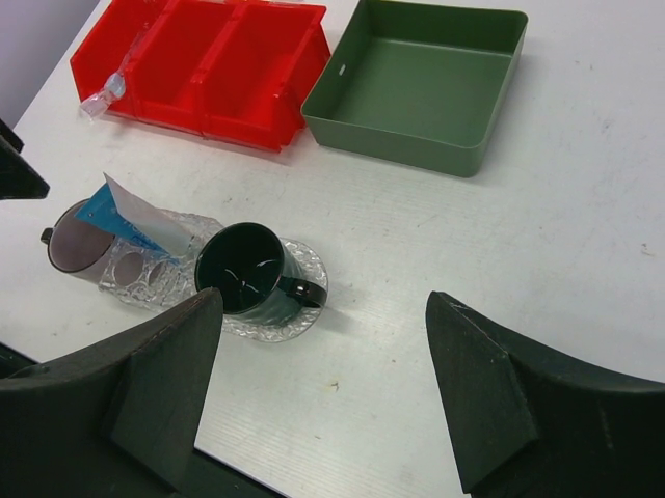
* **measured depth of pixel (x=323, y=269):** 44.2 cm.
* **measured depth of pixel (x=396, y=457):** 35.9 cm.
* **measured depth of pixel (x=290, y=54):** 57.4 cm.
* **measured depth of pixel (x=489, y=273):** 39.7 cm.
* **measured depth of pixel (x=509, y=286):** 38.7 cm.
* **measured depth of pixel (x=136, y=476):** 8.3 cm.
